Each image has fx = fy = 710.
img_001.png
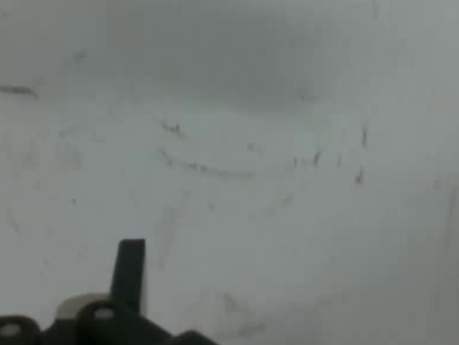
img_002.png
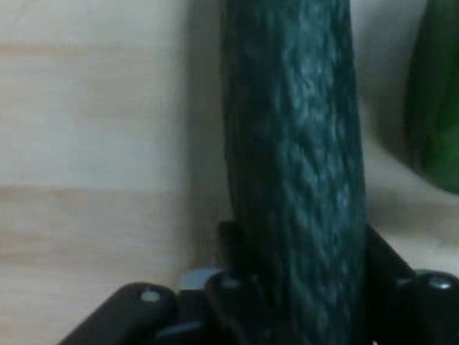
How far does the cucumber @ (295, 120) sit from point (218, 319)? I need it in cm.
5.2

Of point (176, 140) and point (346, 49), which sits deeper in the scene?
point (176, 140)

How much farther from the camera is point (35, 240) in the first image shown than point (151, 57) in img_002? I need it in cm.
6.5

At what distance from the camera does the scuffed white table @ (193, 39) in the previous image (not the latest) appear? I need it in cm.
27.3

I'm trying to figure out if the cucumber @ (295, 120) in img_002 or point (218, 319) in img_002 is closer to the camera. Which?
point (218, 319) in img_002

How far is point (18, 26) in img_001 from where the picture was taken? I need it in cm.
27.1

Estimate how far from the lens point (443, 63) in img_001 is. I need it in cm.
27.6

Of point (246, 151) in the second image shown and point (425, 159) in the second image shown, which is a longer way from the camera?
point (425, 159) in the second image shown

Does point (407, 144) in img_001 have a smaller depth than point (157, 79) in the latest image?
No

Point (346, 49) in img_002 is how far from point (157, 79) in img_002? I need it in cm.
7.3

